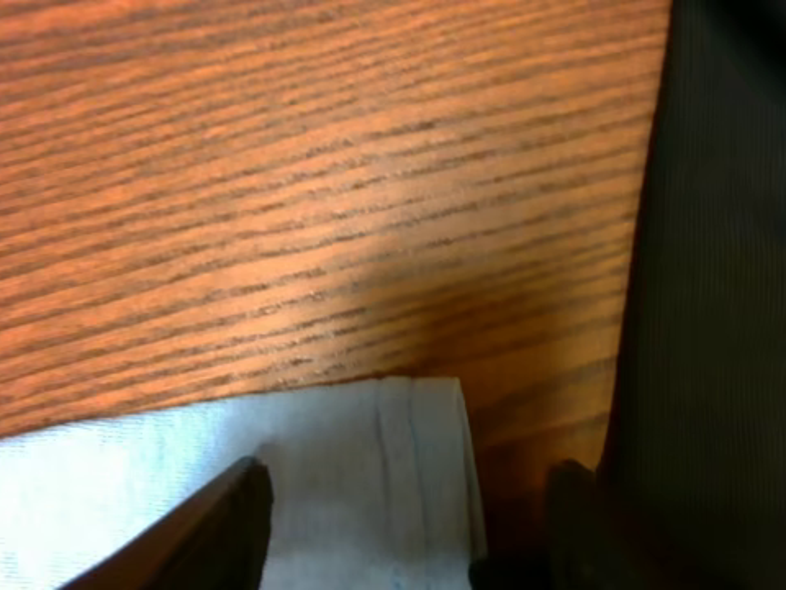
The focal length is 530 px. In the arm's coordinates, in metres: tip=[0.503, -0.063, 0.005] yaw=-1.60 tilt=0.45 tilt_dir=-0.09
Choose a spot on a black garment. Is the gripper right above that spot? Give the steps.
Black garment: pixel (768, 458)
Spot straight below the gripper: (404, 471)
Error right in the picture: about 0.069 m
Error up in the picture: about 0.004 m
Picture right, in the arm's axes = (cos(yaw), sin(yaw)) = (cos(-1.60), sin(-1.60)) = (-0.029, -1.000)
Picture up, in the arm's axes = (-sin(yaw), cos(yaw)) = (1.000, -0.029)
Move = error right * picture right + error up * picture up = 0.069 * (-0.029, -1.000) + 0.004 * (1.000, -0.029) = (0.002, -0.069) m
New position = tip + move = (0.503, -0.063) + (0.002, -0.069) = (0.505, -0.132) m
Length of the move = sqrt(0.002^2 + (-0.069)^2) = 0.069 m
Lined up (within 0.02 m)? 0.069 >= 0.02, so no
